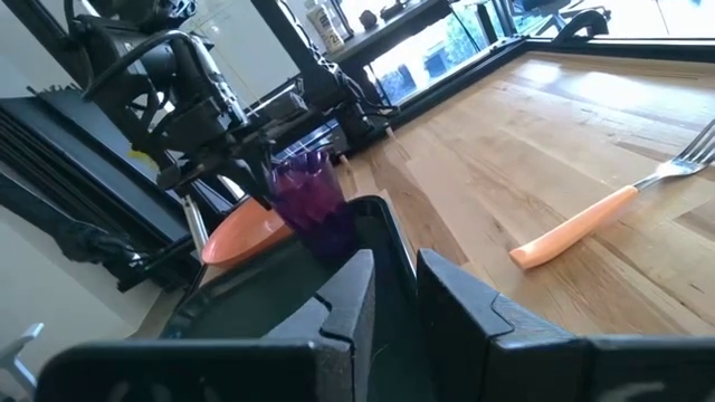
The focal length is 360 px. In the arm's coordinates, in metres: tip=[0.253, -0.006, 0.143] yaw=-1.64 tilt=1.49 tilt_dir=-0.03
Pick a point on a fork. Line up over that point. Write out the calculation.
Fork: pixel (694, 160)
Going straight down, the gripper lands: below the picture
Gap right in the picture ~ 0.207 m
Gap up in the picture ~ 0.182 m
Picture right, in the arm's axes = (cos(yaw), sin(yaw)) = (cos(-1.64), sin(-1.64)) = (-0.069, -0.998)
Picture up, in the arm's axes = (-sin(yaw), cos(yaw)) = (0.998, -0.069)
Move = gap right * picture right + gap up * picture up = 0.207 * (-0.069, -0.998) + 0.182 * (0.998, -0.069) = (0.167, -0.219) m
New position = tip + move = (0.253, -0.006) + (0.167, -0.219) = (0.420, -0.225) m
Distance to move = sqrt(0.167**2 + (-0.219)**2) = 0.275 m
Already lined up (within 0.02 m)? 0.275 >= 0.02, so no
